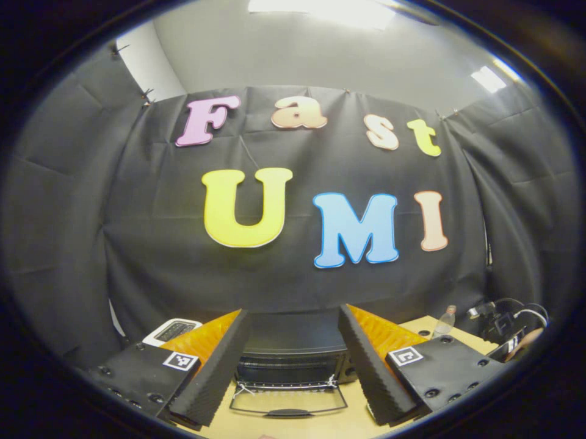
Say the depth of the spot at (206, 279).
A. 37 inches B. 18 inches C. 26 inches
C.
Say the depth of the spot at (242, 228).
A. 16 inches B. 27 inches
B.
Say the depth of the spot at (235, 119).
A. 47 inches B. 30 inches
B.
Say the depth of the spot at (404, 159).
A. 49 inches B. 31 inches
B.
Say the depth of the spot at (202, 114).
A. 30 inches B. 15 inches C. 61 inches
A.
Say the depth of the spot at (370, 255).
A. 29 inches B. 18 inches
A.
